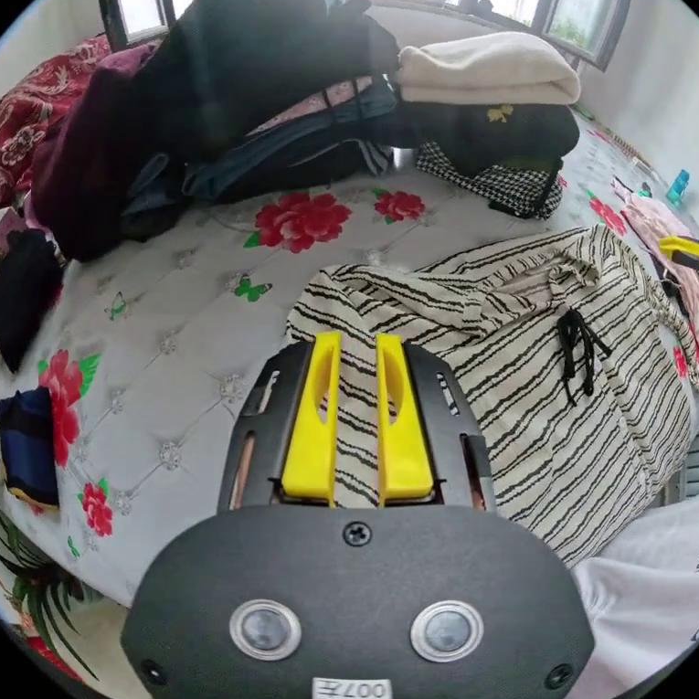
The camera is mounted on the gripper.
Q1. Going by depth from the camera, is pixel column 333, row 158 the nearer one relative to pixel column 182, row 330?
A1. nope

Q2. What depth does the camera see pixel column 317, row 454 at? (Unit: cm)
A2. 7.1 centimetres

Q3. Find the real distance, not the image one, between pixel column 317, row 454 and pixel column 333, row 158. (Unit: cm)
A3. 42.8 centimetres

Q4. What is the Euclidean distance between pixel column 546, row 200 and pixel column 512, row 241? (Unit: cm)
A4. 11.5 centimetres

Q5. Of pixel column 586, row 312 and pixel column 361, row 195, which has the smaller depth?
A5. pixel column 586, row 312

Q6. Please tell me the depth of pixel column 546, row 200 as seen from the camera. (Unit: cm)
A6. 30.4 centimetres

